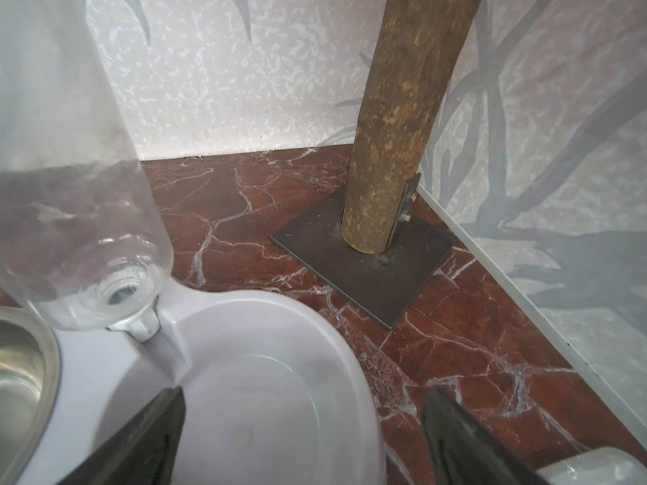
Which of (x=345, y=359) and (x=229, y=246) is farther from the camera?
(x=229, y=246)

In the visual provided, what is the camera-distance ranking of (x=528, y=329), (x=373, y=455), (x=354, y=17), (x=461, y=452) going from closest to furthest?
(x=461, y=452)
(x=373, y=455)
(x=528, y=329)
(x=354, y=17)

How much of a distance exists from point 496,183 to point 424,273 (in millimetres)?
166

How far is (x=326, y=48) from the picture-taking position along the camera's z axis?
39.4 cm

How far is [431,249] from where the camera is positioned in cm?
29.2

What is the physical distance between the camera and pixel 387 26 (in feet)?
0.569

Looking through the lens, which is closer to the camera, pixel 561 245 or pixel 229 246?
pixel 229 246

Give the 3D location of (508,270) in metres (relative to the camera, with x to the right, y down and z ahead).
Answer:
(0.218, 0.031, 0.345)

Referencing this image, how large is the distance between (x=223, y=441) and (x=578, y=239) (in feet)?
1.111

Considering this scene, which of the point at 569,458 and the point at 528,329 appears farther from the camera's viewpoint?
the point at 528,329

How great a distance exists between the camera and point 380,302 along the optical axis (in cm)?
24.1

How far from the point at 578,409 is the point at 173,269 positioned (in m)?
0.327

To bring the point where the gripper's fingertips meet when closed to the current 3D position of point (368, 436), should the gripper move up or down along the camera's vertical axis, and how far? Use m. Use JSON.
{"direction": "down", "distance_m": 0.036}

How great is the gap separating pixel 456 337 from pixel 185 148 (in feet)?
1.404

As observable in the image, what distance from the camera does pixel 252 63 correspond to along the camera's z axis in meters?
0.375

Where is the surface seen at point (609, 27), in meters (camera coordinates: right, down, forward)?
(0.227, -0.160, 0.240)

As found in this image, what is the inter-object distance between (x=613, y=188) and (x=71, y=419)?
1.309 ft

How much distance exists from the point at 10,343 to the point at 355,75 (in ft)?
1.554

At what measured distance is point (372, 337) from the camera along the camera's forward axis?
221 mm

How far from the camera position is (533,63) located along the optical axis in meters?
0.294

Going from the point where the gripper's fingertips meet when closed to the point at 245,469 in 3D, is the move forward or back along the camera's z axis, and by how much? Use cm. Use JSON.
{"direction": "forward", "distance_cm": 5.4}

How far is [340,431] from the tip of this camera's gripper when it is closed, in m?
0.072

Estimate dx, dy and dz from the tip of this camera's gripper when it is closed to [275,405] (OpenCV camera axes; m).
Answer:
(-0.024, 0.046, 0.076)

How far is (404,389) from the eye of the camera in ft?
0.644

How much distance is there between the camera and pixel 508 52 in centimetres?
31.5

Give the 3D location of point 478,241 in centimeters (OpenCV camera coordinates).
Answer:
(20.3, -0.1, 38.2)

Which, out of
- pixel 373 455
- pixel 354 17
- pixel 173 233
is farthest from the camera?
pixel 354 17
